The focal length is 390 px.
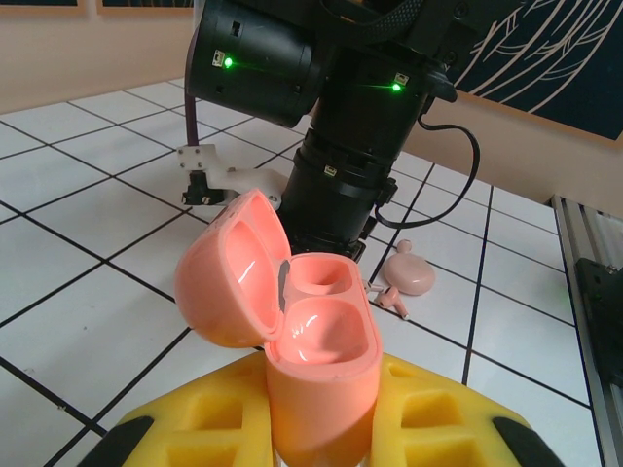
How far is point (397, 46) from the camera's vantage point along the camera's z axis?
7.42 inches

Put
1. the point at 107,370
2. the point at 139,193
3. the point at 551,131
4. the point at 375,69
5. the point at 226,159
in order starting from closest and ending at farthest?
1. the point at 375,69
2. the point at 107,370
3. the point at 139,193
4. the point at 226,159
5. the point at 551,131

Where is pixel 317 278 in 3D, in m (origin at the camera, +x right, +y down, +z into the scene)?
(0.002, 0.012, 0.105)

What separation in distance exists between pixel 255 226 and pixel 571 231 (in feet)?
2.016

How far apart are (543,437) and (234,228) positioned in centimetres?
30.8

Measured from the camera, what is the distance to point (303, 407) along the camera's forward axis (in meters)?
0.064

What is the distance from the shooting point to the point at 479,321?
14.10 inches

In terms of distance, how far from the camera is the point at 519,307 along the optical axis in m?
0.387

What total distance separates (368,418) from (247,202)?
5.0 centimetres

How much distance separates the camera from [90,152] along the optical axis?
17.78 inches

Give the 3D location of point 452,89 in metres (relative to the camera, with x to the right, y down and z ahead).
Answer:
(0.078, -0.079, 0.209)

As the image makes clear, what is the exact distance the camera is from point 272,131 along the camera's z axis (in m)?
0.618

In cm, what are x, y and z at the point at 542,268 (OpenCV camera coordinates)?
(28.0, 3.9, 45.9)

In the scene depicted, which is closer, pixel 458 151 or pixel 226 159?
pixel 226 159

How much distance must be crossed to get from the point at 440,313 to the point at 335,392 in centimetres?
31.9

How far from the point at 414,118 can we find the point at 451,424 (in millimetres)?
176

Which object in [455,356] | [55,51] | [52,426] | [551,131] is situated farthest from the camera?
[551,131]

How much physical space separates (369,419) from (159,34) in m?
0.803

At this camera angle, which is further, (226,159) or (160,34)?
(160,34)

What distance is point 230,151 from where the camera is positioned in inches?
20.89

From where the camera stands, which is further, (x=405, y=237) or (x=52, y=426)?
(x=405, y=237)

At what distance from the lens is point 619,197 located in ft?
2.047

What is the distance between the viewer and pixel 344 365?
6.5 centimetres
